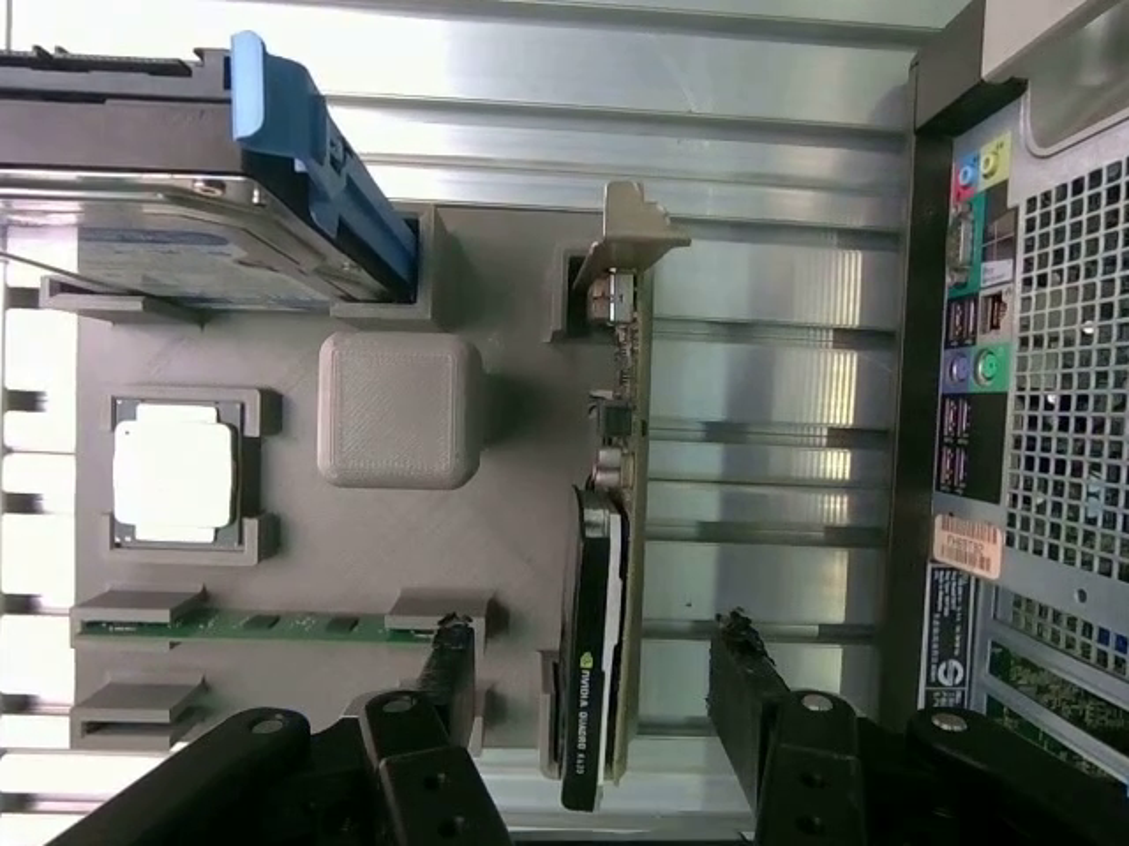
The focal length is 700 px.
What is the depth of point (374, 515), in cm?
26.6
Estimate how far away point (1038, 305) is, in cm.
21.1
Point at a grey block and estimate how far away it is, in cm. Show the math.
Pixel: (401, 413)
Edge pixels: (318, 409), (482, 412)
Size in the image = sqrt((482 - 318)^2 + (412 - 409)^2) = 164 px
Actual size ≈ 3.0 cm
Distance from the camera = focal length * actual size / size in the image = 700 * 3.0 / 164 = 12.8 cm
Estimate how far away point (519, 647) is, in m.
0.270
